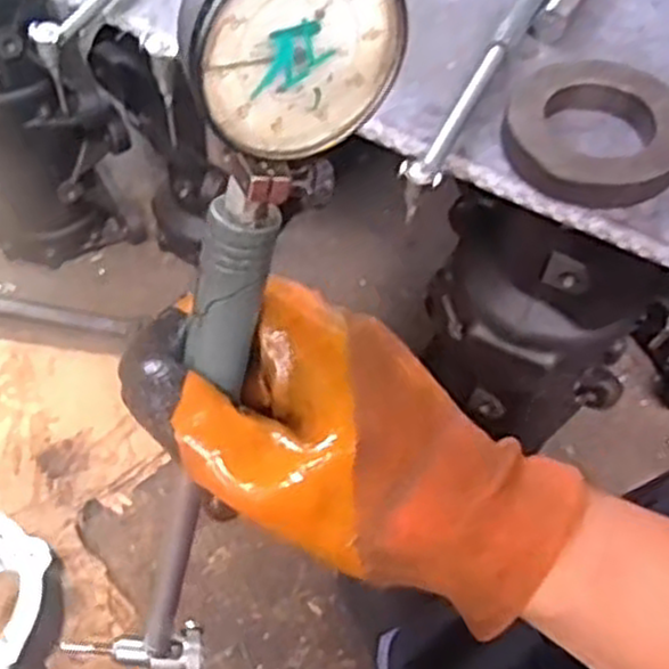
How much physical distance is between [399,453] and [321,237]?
90.0 centimetres

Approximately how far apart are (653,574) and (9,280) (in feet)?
3.23

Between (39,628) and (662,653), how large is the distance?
1.514 feet

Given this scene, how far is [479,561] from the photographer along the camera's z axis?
0.29 m

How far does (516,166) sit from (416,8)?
187 millimetres

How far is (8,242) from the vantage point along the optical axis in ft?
3.73

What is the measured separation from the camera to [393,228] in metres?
1.16

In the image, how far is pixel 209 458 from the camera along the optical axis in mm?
276

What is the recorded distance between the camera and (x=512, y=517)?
29.3 centimetres

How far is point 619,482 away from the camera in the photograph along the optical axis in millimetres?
1052

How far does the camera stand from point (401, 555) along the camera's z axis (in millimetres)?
282

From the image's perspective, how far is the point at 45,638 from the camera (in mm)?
620

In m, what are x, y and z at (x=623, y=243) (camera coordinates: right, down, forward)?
(0.184, -0.058, 0.604)

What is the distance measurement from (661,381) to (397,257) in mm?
349

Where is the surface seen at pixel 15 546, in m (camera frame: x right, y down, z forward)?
(-0.241, 0.160, 0.618)

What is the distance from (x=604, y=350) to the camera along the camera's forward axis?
793mm

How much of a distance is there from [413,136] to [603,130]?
0.13m

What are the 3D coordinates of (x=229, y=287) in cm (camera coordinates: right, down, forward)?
(-3.3, -1.4, 26.6)
